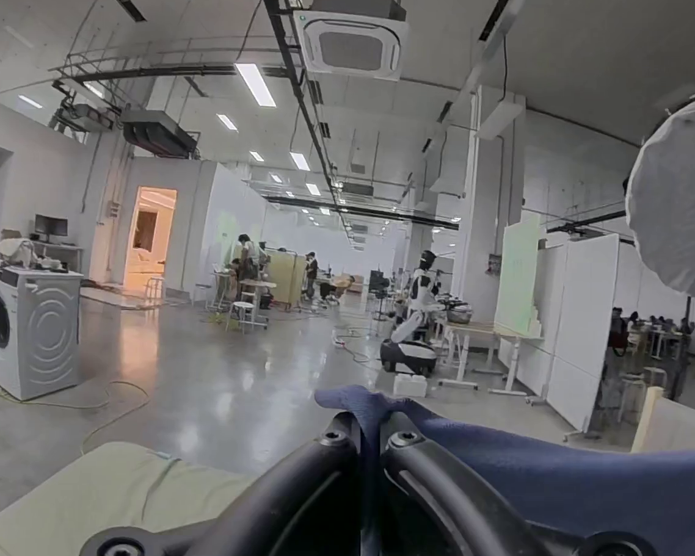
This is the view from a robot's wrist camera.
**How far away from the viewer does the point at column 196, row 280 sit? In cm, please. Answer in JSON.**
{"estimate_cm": 659.5}

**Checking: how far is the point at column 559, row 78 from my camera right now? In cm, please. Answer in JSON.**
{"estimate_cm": 476.2}

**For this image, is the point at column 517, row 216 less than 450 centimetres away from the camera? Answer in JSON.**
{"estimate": false}

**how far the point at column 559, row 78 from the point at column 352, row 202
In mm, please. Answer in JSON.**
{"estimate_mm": 5227}

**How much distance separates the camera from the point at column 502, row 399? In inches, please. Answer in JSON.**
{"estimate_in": 136.2}

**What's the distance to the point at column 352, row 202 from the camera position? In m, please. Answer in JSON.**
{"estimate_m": 8.020}

